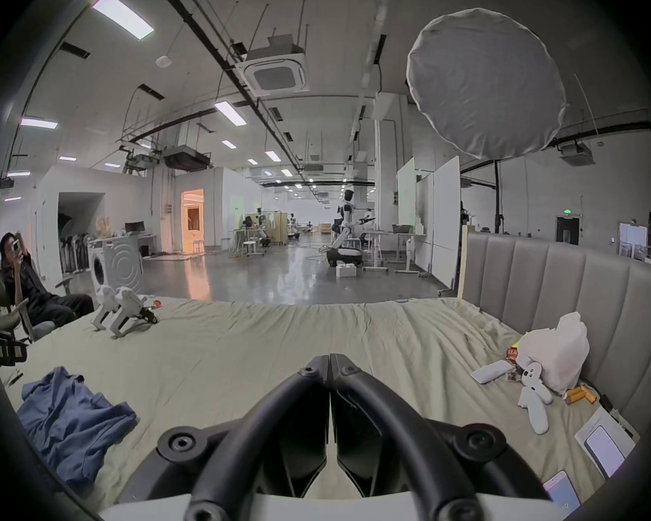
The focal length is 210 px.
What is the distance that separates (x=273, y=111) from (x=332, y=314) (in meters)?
7.240

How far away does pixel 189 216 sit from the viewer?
6.476m

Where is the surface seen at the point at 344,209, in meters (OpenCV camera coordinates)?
(0.353, -0.966, 3.904)

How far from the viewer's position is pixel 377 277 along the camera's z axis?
343.8cm

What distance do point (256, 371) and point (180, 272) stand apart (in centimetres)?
454.4

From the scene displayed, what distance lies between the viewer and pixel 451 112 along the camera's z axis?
29.70 inches

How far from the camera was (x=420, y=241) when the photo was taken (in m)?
3.732

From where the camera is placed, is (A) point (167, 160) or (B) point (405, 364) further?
(A) point (167, 160)

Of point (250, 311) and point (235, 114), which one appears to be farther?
point (235, 114)

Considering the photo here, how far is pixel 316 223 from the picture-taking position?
7.317 metres

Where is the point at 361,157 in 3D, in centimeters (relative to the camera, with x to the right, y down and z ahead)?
(121.7, -358.7, 669.4)

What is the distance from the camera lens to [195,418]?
29.1cm

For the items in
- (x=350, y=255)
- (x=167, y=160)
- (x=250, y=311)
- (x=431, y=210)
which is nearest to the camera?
(x=250, y=311)

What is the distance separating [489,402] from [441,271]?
2801 mm

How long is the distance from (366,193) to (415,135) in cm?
264.6

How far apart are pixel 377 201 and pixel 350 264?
2.717 meters

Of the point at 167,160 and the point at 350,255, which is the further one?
the point at 167,160

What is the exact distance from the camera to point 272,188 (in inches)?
284.23

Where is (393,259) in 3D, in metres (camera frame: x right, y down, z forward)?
(1.624, -0.027, 4.824)

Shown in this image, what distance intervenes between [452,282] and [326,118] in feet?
21.016

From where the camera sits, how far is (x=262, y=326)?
2.400ft

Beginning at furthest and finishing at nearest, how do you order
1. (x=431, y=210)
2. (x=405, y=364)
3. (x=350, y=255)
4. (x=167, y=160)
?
(x=167, y=160), (x=350, y=255), (x=431, y=210), (x=405, y=364)

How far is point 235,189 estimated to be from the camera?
6839 mm
